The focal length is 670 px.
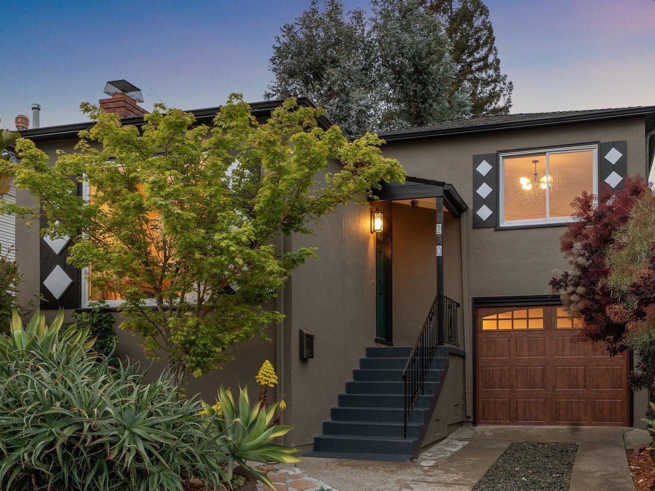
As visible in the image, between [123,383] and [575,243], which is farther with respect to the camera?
[575,243]

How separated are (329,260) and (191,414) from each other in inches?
161

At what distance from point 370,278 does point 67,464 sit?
662 cm

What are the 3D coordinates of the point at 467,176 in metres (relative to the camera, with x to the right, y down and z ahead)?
(2.47, -1.22, 11.62)

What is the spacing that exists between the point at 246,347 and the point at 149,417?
10.3 feet

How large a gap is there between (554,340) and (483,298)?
4.50 ft

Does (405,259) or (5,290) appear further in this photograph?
(405,259)

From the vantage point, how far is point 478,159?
11506 millimetres

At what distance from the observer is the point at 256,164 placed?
756 cm

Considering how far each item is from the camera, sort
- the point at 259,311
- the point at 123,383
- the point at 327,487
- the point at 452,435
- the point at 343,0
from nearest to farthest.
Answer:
the point at 123,383 → the point at 327,487 → the point at 259,311 → the point at 452,435 → the point at 343,0

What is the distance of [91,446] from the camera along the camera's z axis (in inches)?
195

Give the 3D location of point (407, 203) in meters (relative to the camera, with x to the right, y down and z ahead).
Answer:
(1.45, -0.76, 11.97)

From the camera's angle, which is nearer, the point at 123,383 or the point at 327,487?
the point at 123,383

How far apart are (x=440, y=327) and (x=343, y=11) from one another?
1525cm

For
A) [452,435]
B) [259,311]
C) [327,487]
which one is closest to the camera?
[327,487]

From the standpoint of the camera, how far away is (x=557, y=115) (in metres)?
11.0

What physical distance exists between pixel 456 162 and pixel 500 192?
0.97m

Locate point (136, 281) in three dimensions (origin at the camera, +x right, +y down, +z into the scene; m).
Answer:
(-2.13, 0.41, 7.65)

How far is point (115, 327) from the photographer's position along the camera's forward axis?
30.5ft

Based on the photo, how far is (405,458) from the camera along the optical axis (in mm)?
7896

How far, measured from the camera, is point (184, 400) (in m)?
6.57

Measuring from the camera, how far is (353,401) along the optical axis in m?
9.24

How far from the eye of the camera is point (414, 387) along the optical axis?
28.9 ft
